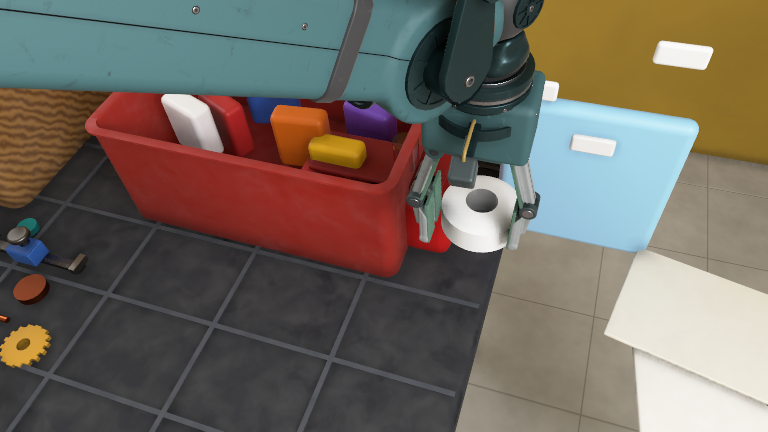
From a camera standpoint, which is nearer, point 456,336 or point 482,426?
point 456,336

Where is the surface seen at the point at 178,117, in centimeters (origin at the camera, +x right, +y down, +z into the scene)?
(-34.4, -16.5, 101.6)

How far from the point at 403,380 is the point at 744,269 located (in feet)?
4.58

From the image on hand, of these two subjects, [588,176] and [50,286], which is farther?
[50,286]

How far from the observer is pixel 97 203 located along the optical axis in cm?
114.4

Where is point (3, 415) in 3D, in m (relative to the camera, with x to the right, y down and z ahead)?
(-0.554, 0.290, 0.883)

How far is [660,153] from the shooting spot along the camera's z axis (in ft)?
2.69

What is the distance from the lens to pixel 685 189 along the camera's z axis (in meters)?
2.01

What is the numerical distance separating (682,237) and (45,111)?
175.6 centimetres

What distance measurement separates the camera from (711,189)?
2007 mm

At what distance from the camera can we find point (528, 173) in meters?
0.64

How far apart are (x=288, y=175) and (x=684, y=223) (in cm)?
152.8

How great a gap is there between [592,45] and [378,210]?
1.38 meters

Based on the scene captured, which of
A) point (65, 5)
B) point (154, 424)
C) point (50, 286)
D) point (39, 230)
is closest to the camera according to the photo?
point (65, 5)

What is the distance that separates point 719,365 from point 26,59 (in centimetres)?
89.8

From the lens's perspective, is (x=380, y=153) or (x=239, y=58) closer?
(x=239, y=58)

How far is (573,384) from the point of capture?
5.275 ft

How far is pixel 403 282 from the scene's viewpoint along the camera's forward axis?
988 mm

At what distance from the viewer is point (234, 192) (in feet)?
3.10

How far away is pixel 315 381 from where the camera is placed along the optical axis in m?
0.89

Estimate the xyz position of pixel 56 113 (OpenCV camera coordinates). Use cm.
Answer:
(-62.9, -19.7, 116.5)

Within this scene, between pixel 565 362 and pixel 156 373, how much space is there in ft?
3.69

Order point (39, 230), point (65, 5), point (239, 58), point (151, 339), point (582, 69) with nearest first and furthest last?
point (65, 5), point (239, 58), point (151, 339), point (39, 230), point (582, 69)
